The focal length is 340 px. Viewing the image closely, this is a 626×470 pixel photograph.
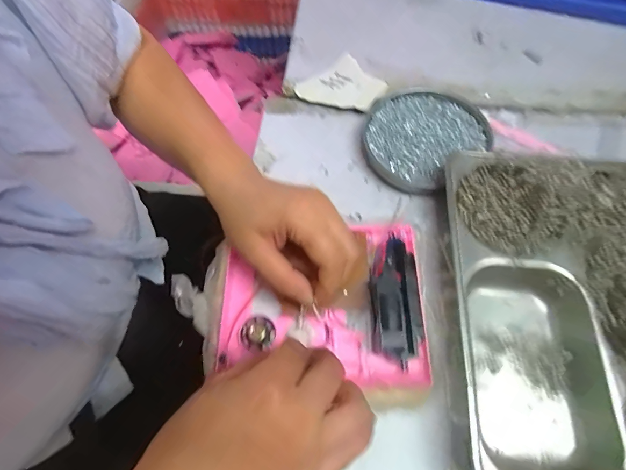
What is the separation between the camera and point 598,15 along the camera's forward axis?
45.8 cm

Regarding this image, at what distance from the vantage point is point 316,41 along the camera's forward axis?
466mm

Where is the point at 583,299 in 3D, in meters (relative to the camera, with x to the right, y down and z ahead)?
(0.220, 0.053, 0.273)

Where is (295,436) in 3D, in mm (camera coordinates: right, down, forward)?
(-9, 106, 177)

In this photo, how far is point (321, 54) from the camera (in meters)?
0.455

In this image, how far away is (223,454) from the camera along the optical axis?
17.0 centimetres

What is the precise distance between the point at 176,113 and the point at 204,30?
3.624ft

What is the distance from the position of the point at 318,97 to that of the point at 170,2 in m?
1.012

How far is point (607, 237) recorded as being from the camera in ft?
0.908

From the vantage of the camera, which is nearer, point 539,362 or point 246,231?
point 246,231

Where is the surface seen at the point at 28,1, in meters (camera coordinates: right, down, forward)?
(-0.174, -0.142, 0.205)

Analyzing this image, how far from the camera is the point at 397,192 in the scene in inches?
14.32

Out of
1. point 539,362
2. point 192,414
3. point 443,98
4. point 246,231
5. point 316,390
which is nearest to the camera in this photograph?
point 192,414

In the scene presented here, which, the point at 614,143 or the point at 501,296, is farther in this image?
the point at 614,143

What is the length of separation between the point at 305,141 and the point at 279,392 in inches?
11.77

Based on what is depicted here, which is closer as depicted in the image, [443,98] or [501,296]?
[501,296]

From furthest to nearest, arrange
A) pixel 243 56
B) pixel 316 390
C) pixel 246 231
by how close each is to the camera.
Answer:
1. pixel 243 56
2. pixel 246 231
3. pixel 316 390

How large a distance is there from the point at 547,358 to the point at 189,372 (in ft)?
1.141

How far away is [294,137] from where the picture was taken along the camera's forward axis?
409 millimetres

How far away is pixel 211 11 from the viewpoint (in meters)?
1.143

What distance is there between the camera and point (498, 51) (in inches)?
17.74

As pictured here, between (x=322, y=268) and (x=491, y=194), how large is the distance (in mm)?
191

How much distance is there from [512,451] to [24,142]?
0.392m
